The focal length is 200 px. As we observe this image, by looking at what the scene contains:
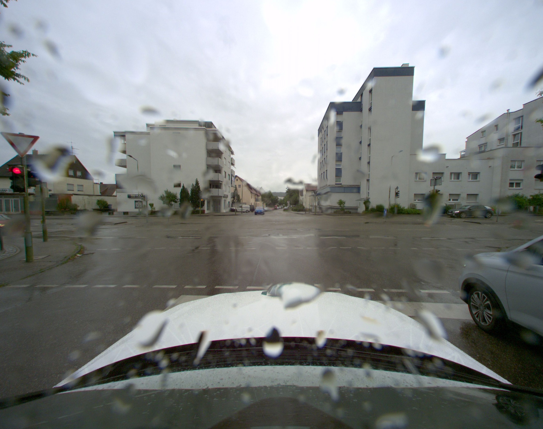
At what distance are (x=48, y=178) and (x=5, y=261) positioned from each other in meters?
41.2

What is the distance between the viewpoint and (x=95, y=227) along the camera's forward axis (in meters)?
18.4

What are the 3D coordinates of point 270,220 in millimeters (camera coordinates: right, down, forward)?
(-540, 848, 22719)

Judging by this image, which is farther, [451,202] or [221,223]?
[451,202]

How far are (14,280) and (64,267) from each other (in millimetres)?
1380

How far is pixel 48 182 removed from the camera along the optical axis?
114 ft

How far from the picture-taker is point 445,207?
2792 cm

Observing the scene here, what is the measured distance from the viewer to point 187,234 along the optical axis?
45.5ft

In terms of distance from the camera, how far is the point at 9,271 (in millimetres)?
5775

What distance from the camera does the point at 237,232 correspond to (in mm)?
14591

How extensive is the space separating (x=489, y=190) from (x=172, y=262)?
43.8 m

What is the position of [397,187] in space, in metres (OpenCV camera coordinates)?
(17.08, -3.56, 28.31)

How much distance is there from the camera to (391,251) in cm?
798

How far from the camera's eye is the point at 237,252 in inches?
319

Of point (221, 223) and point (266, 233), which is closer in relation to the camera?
point (266, 233)

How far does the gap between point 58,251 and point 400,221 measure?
23.4 metres

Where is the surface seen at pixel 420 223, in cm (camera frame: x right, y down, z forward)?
(1328, 92, 1859)

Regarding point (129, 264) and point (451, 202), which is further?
point (451, 202)

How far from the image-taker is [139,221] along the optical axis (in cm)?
2282

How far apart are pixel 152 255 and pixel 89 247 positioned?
5.33 meters

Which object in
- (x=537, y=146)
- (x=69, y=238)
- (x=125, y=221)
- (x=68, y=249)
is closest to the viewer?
(x=68, y=249)

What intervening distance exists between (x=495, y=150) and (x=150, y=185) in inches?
2252

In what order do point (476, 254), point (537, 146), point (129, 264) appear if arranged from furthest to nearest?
point (537, 146) → point (129, 264) → point (476, 254)
